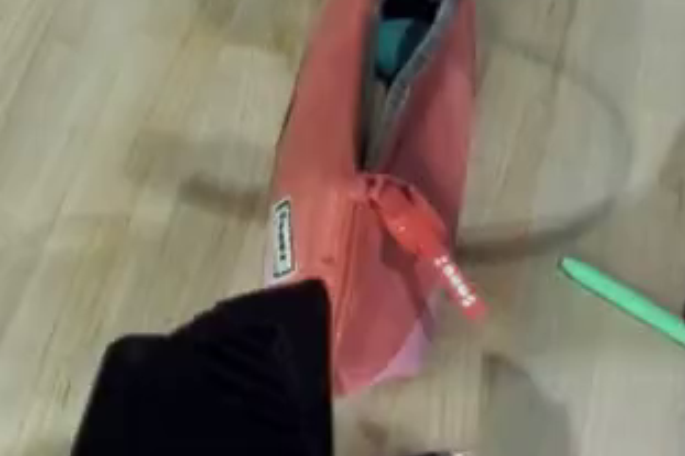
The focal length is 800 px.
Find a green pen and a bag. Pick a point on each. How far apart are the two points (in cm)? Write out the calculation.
Green pen: pixel (582, 272), depth ≈ 39.9 cm
Bag: pixel (371, 157), depth ≈ 32.1 cm
Offset across the image ≈ 12.0 cm
Depth offset = 39.9 - 32.1 = 7.8 cm
Distance = √(offset across the image² + depth offset²) = √(12.0² + 7.8²) = 14.3 cm
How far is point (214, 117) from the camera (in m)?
0.418
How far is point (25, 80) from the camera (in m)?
0.417
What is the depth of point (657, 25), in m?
0.456
